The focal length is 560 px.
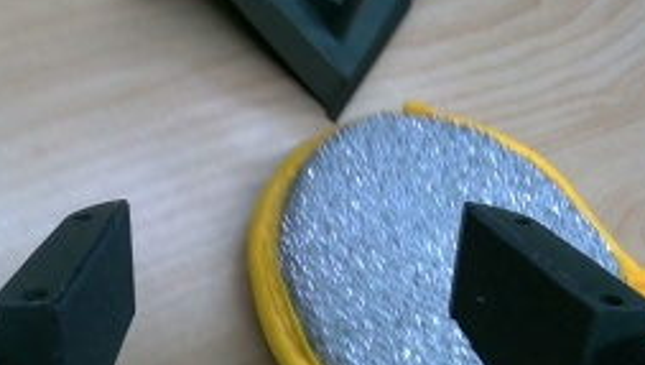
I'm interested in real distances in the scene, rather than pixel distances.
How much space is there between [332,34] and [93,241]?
13.2cm

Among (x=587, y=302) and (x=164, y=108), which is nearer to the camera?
(x=587, y=302)

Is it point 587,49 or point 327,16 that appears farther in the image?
point 587,49

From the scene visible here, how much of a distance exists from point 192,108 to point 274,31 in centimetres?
3.8

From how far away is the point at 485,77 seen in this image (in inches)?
9.86

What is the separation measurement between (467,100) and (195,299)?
0.144m

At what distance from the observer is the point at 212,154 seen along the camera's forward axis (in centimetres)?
17.9

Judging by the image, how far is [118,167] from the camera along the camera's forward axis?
163 mm

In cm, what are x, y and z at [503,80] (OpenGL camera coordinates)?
(7.7, 4.4, -25.4)

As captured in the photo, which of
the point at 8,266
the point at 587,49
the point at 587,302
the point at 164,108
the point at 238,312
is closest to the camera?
the point at 587,302

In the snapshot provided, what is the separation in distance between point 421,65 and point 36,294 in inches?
7.83

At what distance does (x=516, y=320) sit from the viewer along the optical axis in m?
0.088

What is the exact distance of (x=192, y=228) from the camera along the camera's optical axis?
0.164 metres

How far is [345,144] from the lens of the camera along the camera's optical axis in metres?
0.166

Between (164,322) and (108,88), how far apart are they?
80 mm

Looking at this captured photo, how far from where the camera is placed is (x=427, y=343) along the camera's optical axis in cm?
14.5

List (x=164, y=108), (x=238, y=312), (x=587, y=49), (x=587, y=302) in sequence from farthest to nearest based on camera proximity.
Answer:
(x=587, y=49) → (x=164, y=108) → (x=238, y=312) → (x=587, y=302)

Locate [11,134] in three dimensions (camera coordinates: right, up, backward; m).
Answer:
(-0.093, 0.015, -0.154)

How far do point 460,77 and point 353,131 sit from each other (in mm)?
93

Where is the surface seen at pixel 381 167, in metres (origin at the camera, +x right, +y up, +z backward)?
(0.016, 0.004, -0.166)

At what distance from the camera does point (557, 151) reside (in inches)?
9.65

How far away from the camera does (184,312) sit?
0.495 ft

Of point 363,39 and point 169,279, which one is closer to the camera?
point 169,279
